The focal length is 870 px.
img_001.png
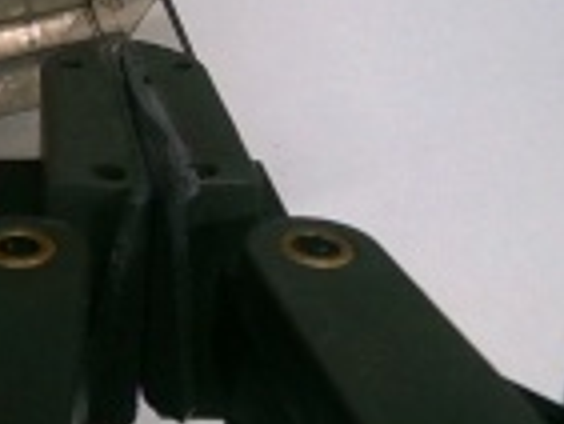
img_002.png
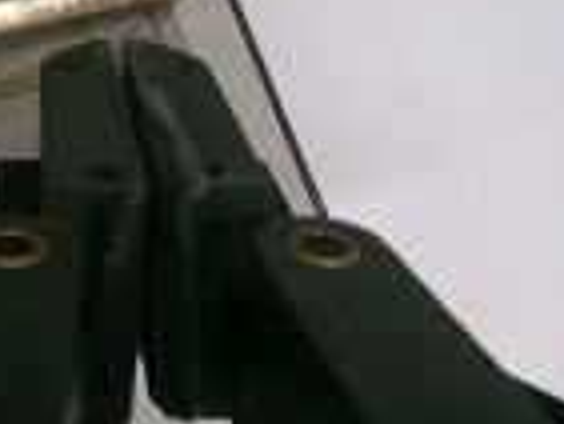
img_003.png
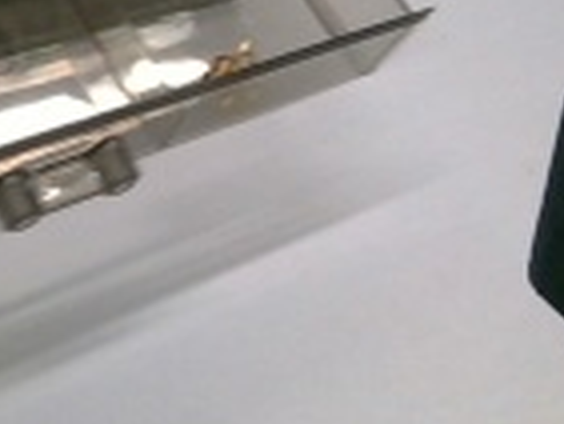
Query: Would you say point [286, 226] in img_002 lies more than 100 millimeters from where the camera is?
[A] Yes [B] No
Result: B
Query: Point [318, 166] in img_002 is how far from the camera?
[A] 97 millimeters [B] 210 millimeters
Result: B
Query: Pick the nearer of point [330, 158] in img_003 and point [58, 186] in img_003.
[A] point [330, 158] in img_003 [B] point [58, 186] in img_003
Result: B
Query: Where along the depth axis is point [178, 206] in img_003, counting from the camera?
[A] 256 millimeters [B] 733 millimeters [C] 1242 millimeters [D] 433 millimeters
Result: A
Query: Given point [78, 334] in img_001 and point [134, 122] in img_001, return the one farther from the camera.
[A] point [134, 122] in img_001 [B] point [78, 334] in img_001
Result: A
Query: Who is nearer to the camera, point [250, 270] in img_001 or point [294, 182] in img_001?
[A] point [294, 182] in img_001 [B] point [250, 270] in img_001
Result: B
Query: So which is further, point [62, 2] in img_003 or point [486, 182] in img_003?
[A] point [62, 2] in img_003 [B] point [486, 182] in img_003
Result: B
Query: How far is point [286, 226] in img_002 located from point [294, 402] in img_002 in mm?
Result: 16 millimeters
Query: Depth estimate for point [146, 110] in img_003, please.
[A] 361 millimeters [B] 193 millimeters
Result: B
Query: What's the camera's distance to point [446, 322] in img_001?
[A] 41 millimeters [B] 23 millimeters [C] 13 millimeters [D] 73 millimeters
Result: D
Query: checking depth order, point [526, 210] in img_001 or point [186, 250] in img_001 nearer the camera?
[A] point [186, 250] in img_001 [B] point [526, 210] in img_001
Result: A
